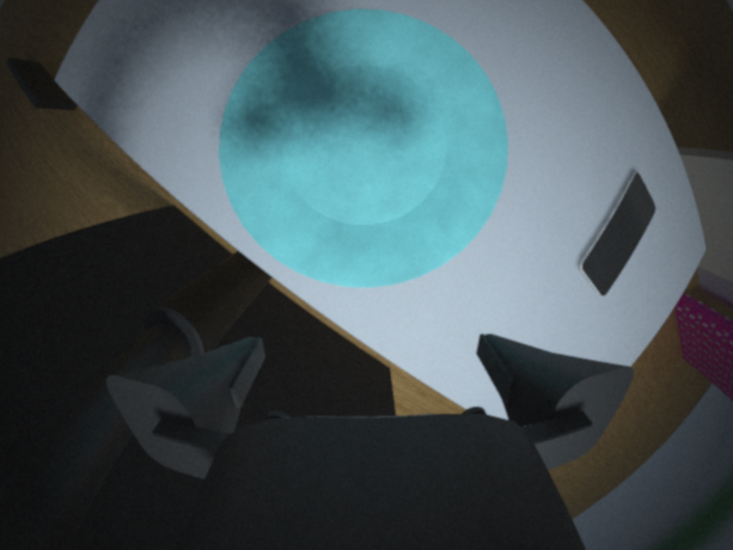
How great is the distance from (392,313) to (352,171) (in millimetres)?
144

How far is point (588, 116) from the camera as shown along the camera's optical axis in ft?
0.72

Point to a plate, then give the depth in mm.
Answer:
(364,148), 235 mm

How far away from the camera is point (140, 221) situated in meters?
0.68

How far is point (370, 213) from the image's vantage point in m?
0.25

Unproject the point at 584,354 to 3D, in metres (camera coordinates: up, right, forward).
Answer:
(-0.114, 0.309, 0.319)

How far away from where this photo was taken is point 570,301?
29.1cm

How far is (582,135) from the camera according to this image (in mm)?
227

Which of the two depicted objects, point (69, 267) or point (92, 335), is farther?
point (69, 267)

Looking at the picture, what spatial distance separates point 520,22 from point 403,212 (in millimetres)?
252

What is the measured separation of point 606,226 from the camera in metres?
0.25

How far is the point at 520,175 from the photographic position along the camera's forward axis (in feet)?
0.80

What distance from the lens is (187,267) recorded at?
0.71 metres

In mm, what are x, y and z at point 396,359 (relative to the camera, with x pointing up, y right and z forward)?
(-93, 33, 310)

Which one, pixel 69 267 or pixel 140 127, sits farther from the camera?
pixel 69 267

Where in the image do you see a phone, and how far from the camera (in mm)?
(617,236), 255 mm

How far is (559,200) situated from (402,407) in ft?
3.77

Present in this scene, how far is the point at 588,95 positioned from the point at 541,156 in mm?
112

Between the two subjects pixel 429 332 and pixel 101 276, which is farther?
pixel 101 276
